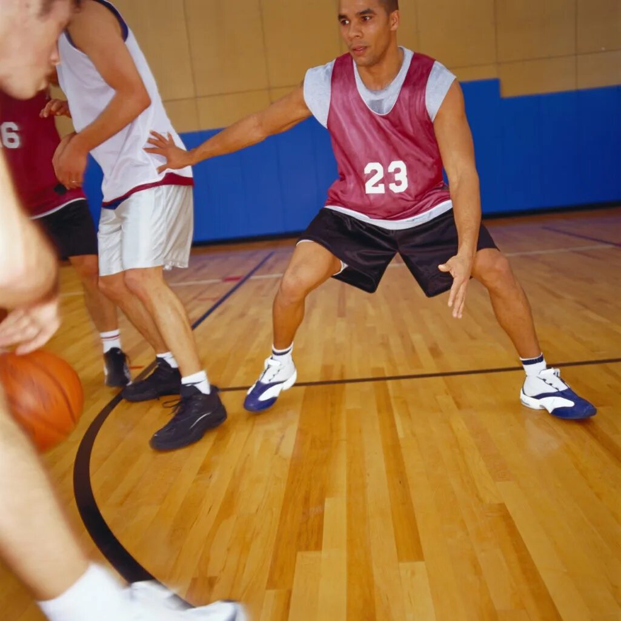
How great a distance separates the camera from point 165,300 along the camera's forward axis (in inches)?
92.0

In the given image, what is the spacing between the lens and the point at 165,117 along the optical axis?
247 centimetres

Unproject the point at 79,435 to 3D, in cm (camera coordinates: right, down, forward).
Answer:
(-91, 50, 244)

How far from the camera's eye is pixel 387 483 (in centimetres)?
186

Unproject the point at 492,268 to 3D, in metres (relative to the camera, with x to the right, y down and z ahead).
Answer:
(0.65, -0.15, 2.20)

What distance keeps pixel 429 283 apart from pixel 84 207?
72.4 inches

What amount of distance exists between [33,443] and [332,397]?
1733 mm

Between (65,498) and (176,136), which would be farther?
(176,136)

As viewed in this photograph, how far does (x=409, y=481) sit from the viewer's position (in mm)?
1861

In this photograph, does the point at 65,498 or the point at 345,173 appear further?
the point at 345,173

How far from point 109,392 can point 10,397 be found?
1.70 m

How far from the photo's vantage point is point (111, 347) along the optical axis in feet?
10.1

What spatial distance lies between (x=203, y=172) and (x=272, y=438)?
7.41m

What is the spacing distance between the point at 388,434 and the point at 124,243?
1203mm

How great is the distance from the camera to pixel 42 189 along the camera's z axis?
3.04 m

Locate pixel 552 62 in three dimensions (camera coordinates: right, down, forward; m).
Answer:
(3.38, -3.47, 8.65)

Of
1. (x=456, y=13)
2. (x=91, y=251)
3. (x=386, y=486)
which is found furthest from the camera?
(x=456, y=13)

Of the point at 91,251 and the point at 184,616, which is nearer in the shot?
the point at 184,616

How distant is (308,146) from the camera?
8953mm

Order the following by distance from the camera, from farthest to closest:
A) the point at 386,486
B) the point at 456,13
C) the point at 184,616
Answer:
the point at 456,13 > the point at 386,486 > the point at 184,616

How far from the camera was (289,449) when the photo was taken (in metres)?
2.16

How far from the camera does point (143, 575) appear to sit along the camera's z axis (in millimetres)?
1515

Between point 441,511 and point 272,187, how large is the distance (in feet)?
25.6
